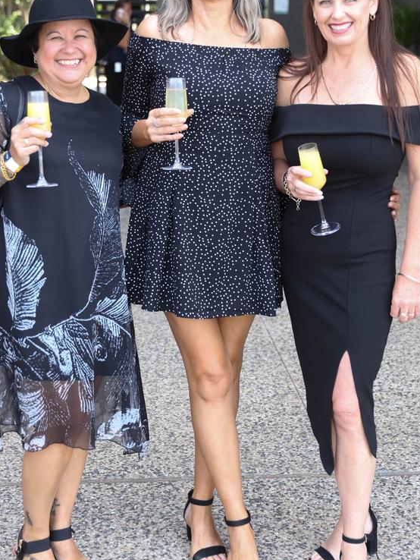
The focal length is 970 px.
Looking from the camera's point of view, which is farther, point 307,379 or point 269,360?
point 269,360

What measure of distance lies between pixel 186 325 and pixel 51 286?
466mm

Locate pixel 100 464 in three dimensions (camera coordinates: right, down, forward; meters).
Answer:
(-0.46, 0.77, 4.07)

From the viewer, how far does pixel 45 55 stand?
2.99 metres

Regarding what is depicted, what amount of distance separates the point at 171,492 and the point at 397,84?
182cm

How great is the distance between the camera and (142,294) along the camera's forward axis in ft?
10.7

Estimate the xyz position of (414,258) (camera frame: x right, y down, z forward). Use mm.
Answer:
(639, -68, 3050)

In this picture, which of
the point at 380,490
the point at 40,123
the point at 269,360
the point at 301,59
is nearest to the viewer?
the point at 40,123

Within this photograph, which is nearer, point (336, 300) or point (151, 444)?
point (336, 300)

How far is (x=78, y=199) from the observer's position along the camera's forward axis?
2993mm

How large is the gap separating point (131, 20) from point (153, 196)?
369 inches

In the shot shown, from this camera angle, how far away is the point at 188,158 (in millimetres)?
3087

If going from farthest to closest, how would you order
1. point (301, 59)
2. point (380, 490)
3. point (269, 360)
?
point (269, 360) → point (380, 490) → point (301, 59)

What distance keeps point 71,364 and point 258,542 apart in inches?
39.2

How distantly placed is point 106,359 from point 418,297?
102cm

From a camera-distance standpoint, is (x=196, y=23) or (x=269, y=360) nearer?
(x=196, y=23)

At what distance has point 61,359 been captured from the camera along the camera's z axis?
301 centimetres

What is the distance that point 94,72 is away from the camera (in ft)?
80.0

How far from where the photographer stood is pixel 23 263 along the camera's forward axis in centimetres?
298

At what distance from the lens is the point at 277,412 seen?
15.2ft

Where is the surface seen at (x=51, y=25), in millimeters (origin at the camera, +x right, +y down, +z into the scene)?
(-495, -793, 2973)

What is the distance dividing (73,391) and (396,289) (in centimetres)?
107

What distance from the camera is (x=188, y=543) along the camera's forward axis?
3454mm
